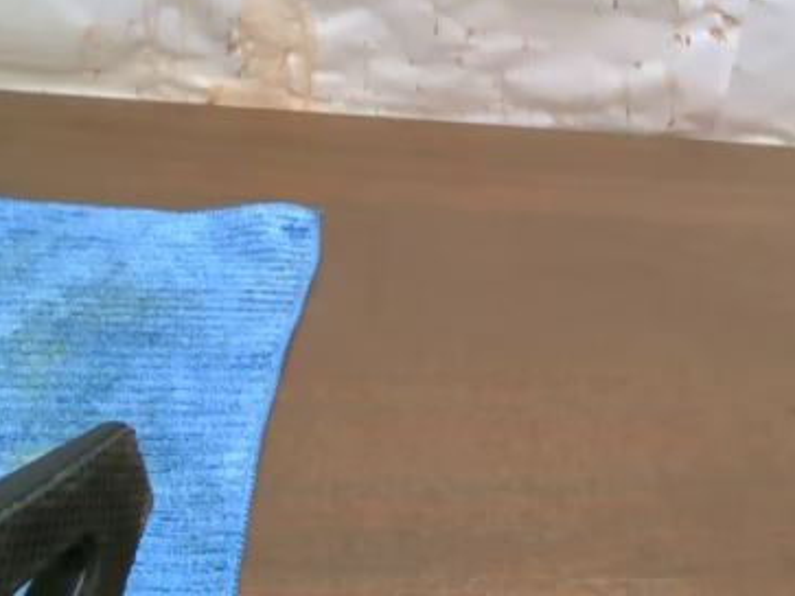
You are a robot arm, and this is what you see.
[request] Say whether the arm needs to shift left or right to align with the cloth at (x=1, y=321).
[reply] left
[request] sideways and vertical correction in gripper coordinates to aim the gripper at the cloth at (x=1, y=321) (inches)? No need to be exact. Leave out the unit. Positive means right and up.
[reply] -9, -5
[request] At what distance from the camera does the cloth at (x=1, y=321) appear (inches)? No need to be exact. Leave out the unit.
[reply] 13
